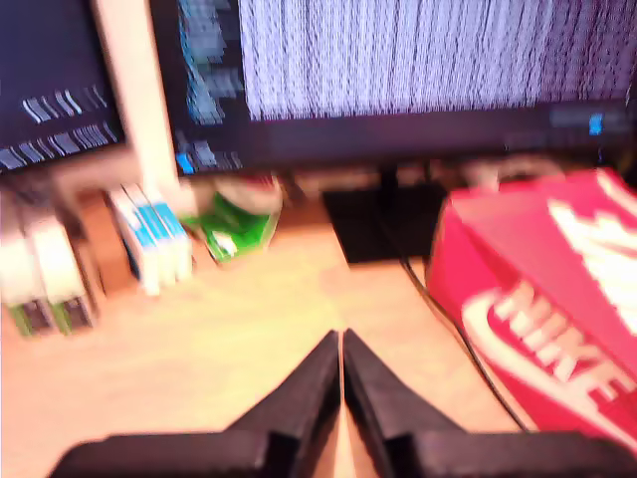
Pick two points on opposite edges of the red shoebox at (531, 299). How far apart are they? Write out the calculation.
True size ≈ 24.0 cm
Edges: (531, 183), (531, 418)
Apparent size = 418 - 183 = 235 px
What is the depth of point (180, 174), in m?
0.47
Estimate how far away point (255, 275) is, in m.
0.54
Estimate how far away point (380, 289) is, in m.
0.52
